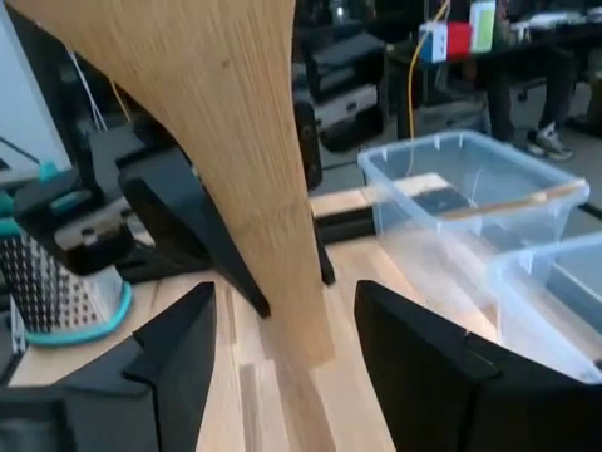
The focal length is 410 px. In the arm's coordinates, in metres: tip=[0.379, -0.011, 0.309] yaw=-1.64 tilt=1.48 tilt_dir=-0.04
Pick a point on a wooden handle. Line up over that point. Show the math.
Wooden handle: at (193, 54)
Spot straight below the gripper: (293, 296)
Offset right in the picture ≈ -0.008 m
Offset up in the picture ≈ -0.009 m, after correcting for the viewing angle (in raw pixels, the point is above the landing spot)
Picture right, in the arm's axes = (cos(yaw), sin(yaw)) = (cos(-1.64), sin(-1.64)) = (-0.069, -0.998)
Picture up, in the arm's axes = (-sin(yaw), cos(yaw)) = (0.998, -0.069)
Move = offset right * picture right + offset up * picture up = -0.008 * (-0.069, -0.998) + (-0.009) * (0.998, -0.069) = (-0.008, 0.009) m
Target = tip + move = (0.379, -0.011) + (-0.008, 0.009) = (0.371, -0.002) m
Distance to move = sqrt((-0.008)^2 + 0.009^2) = 0.012 m
Lined up before moving (within 0.02 m)? 0.012 < 0.02, so yes
